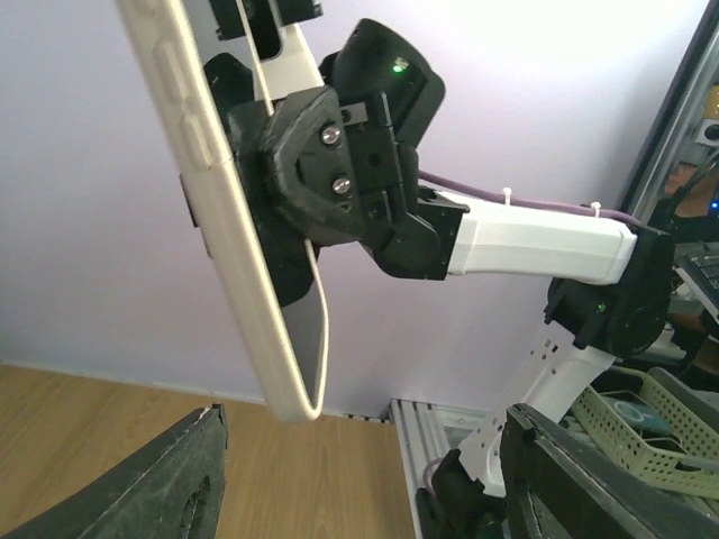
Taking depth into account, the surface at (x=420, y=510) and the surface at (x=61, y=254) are 26.5 in apart.
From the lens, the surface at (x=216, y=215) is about 4.3 in away.
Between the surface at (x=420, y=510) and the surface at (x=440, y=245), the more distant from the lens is the surface at (x=420, y=510).
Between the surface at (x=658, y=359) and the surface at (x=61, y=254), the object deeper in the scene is the surface at (x=658, y=359).
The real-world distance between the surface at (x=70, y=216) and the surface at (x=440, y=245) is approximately 24.7 in.
